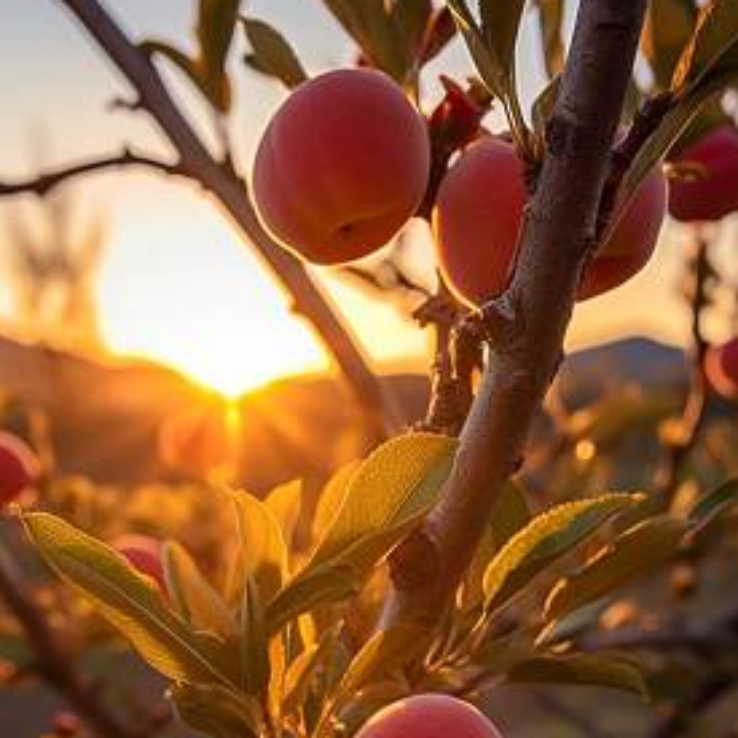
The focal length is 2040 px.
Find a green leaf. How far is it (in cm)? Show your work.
Pixel: (132, 605)
Endpoints: (25, 516), (229, 685)
Size in pixels = sqrt((229 - 25)^2 + (685 - 516)^2) = 265 px
Real size ≈ 6.9 cm
Distance = focal length * real size / size in pixels = 2040 * 6.9 / 265 = 53.1 cm
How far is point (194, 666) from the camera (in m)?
0.551
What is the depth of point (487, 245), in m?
0.590
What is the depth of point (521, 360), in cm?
52.6
